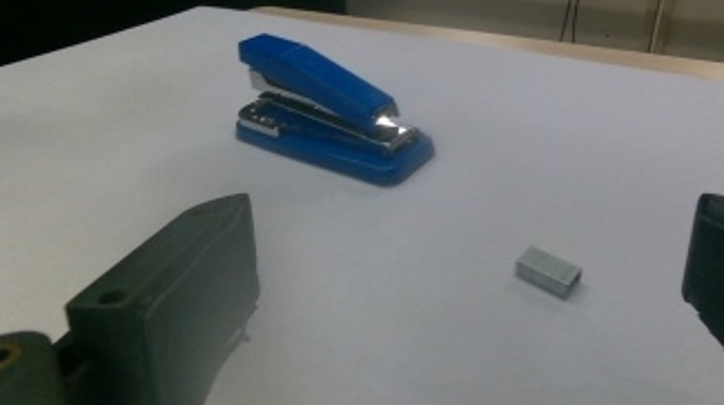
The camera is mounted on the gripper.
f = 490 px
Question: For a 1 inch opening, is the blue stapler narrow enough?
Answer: No.

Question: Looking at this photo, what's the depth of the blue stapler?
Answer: Around 11.4 inches.

